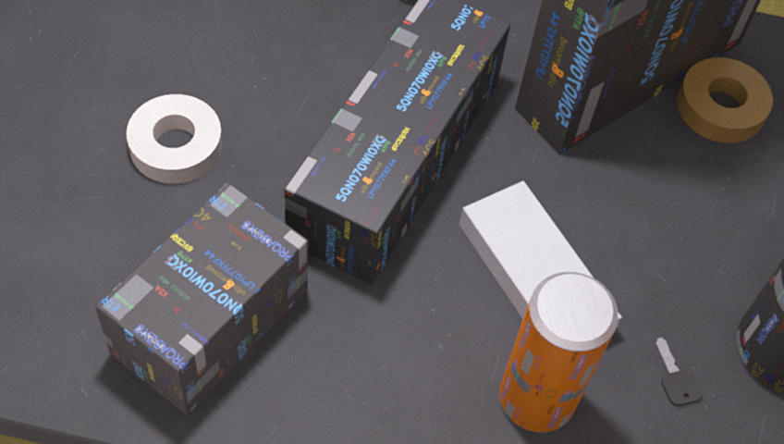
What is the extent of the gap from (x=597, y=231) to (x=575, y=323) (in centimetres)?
20.7

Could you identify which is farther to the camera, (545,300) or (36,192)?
(36,192)

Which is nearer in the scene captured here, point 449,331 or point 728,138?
point 449,331

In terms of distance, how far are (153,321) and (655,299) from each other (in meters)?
0.361

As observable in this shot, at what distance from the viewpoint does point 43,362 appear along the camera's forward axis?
2.632ft

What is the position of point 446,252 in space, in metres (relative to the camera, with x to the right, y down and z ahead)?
(0.040, 0.022, 0.869)

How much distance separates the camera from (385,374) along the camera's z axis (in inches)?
32.06

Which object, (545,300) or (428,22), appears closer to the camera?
(545,300)

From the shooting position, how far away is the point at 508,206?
86.4cm

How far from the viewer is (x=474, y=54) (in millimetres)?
877

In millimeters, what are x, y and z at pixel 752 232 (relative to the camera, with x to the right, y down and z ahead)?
(274, 8, 896)

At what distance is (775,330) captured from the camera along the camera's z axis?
780 mm

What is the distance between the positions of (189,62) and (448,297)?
0.291 meters

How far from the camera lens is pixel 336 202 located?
80.0 cm

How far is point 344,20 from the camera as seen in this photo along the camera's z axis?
0.982m

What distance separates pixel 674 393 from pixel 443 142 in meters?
0.241

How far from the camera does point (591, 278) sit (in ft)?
2.331
